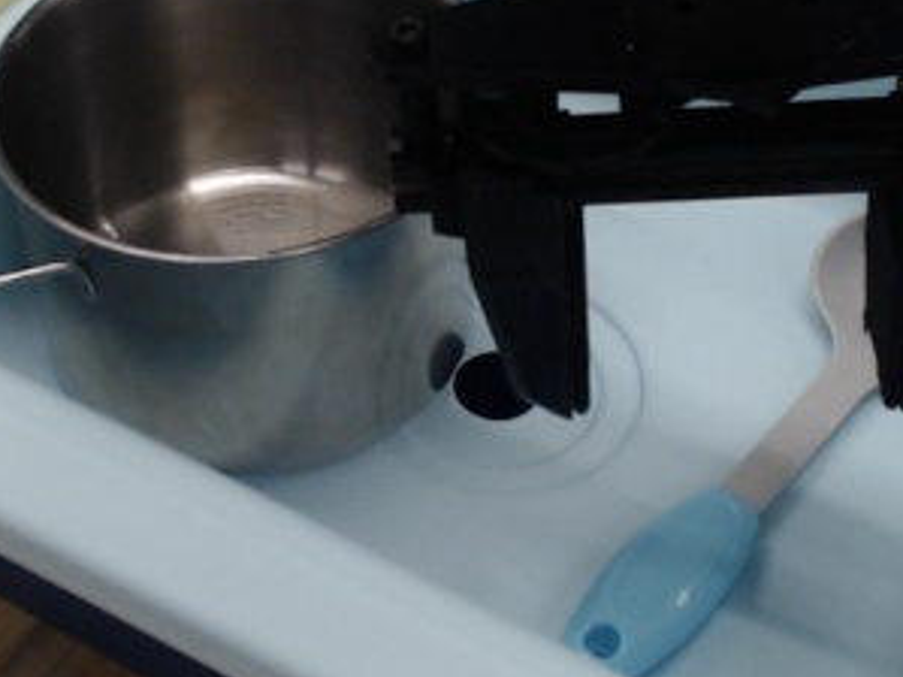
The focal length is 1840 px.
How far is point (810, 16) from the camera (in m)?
0.237
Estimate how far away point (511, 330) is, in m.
0.276
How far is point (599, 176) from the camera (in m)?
0.266
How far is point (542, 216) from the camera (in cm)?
25.9
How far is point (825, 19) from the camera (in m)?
0.237
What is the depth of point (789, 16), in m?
0.237
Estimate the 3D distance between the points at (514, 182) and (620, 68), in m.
0.022
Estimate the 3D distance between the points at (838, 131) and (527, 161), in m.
0.044
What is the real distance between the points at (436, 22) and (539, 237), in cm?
3.4
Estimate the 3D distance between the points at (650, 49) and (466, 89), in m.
0.033
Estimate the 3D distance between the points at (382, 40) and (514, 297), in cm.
4.3
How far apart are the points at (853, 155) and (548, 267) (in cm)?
4.6
